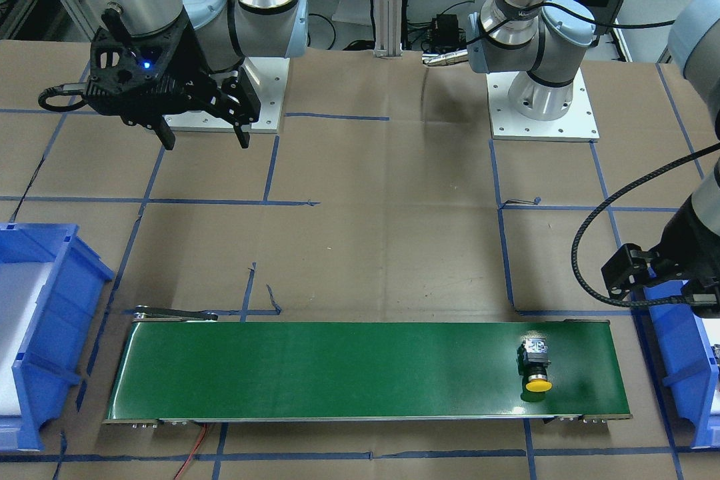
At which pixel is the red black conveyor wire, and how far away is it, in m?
(204, 425), 0.721 m
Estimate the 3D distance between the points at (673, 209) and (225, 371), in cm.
93.2
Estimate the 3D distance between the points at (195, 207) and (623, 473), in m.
0.92
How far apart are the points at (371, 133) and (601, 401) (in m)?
0.73
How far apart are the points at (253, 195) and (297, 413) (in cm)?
47.6
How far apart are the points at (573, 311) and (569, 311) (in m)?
0.008
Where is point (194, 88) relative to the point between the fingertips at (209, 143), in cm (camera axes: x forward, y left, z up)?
-8.5, -2.3, 4.0
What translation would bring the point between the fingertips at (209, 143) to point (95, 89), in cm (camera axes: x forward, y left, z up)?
-17.7, 1.7, 0.9
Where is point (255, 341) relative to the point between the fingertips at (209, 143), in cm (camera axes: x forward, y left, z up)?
16.6, 0.1, -28.2
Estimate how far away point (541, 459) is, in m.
0.74
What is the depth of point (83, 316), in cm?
79.1
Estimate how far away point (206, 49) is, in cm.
93.2
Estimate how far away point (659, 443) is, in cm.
76.7
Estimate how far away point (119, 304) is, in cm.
83.5
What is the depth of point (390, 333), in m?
0.77
